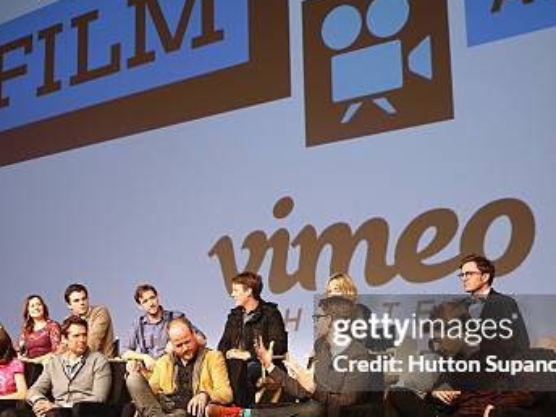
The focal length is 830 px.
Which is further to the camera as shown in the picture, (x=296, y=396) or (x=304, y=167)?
(x=304, y=167)

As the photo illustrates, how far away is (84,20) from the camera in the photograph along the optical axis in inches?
248

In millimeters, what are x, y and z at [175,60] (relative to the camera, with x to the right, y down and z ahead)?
(-709, -1020, 5725)

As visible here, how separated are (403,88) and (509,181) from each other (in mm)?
818

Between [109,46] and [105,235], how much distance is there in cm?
141

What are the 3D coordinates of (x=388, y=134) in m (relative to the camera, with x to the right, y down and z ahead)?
(0.62, -0.41, 4.70)

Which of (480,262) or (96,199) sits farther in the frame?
(96,199)

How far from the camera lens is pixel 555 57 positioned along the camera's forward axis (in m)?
4.23

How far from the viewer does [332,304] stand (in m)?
3.54

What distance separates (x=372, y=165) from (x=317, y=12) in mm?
1032

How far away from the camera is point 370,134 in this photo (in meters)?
4.77

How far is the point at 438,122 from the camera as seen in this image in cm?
454

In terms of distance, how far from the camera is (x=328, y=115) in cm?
494

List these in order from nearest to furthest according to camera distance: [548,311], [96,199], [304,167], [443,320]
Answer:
[443,320], [548,311], [304,167], [96,199]

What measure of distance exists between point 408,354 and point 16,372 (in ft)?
6.89

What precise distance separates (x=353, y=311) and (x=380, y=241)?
1077 mm

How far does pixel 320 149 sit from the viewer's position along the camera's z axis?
16.2ft

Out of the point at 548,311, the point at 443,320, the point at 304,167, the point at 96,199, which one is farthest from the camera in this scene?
the point at 96,199

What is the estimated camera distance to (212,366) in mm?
3632

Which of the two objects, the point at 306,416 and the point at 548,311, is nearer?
the point at 306,416

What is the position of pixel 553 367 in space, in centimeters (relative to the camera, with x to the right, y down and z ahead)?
(104, 60, 320)

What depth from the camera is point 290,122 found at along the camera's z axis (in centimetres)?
509

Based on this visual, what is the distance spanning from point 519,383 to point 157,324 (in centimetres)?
246
